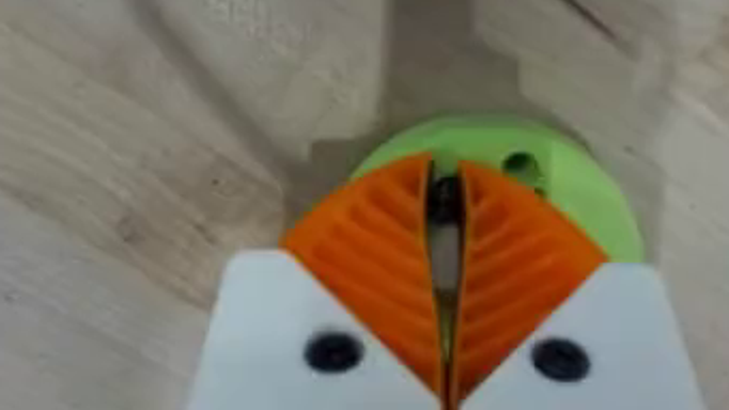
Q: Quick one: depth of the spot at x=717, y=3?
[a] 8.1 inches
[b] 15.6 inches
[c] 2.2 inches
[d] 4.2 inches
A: a
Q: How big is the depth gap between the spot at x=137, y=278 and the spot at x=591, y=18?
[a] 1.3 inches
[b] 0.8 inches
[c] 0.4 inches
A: a
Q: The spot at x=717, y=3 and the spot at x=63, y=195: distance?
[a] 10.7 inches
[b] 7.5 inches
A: b
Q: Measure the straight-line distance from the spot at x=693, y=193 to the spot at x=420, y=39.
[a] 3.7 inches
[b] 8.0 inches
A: a
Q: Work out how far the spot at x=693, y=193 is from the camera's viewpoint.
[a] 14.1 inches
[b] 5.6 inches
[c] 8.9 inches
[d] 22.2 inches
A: c
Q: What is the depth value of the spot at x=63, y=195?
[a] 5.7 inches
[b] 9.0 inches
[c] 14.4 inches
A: b
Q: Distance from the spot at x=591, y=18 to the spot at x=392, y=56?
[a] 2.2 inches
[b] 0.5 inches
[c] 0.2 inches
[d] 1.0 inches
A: a
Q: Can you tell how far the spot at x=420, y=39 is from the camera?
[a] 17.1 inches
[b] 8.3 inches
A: b
